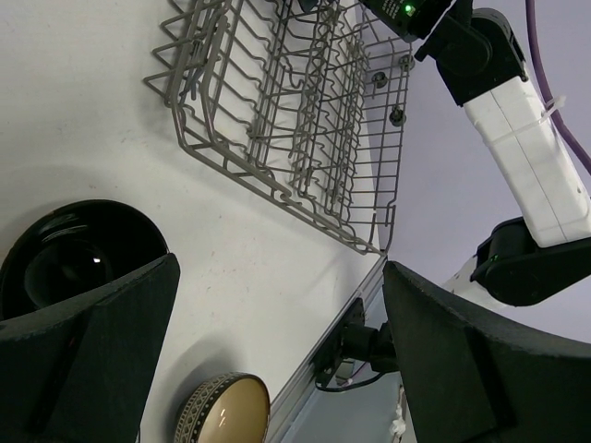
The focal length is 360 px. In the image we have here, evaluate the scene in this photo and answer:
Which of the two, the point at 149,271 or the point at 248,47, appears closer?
the point at 149,271

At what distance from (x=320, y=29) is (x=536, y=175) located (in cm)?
40.1

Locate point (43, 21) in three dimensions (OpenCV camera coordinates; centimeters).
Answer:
(-17.5, -14.1, 25.0)

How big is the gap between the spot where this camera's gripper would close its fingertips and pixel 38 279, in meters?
0.187

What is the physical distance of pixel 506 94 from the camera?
0.320 m

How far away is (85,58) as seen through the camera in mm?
274

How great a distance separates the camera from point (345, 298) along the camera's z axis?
0.703m

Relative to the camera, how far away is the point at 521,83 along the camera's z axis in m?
0.311

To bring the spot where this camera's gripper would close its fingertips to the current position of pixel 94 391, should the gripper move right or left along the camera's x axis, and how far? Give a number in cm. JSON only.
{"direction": "left", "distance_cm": 4.3}

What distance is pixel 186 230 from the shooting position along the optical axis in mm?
365

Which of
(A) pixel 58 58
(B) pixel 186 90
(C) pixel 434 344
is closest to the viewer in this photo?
(C) pixel 434 344

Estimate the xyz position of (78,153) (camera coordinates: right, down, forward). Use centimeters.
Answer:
(-16.4, -5.3, 27.2)

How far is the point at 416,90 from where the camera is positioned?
727 millimetres

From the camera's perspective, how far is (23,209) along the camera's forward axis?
24.4 cm

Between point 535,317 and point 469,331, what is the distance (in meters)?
0.859

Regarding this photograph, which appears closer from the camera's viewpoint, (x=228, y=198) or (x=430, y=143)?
(x=228, y=198)

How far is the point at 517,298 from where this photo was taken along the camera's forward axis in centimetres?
40.7

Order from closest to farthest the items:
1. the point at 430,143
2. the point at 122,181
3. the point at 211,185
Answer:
1. the point at 122,181
2. the point at 211,185
3. the point at 430,143

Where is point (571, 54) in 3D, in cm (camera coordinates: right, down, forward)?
(45.3, -27.6, 58.5)

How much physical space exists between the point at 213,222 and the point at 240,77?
0.569 feet

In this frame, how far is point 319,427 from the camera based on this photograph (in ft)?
2.068

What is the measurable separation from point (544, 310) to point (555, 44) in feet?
1.687

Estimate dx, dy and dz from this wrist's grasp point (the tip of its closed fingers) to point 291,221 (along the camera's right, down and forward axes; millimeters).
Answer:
(2, -20, 379)

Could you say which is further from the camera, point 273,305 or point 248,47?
point 273,305

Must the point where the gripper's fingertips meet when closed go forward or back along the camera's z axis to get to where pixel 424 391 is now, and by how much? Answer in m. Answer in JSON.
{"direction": "back", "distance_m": 0.048}

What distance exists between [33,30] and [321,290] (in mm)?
498

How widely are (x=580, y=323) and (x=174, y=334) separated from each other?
2.617 feet
